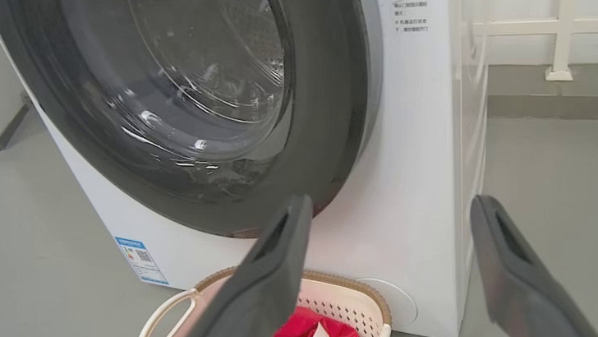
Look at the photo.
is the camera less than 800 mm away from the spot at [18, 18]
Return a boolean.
true
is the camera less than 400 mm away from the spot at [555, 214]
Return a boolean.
false
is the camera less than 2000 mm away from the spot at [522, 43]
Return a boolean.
true
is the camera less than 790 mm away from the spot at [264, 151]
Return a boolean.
true
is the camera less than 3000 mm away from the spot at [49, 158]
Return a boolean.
true
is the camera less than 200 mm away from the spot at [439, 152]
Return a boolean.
false
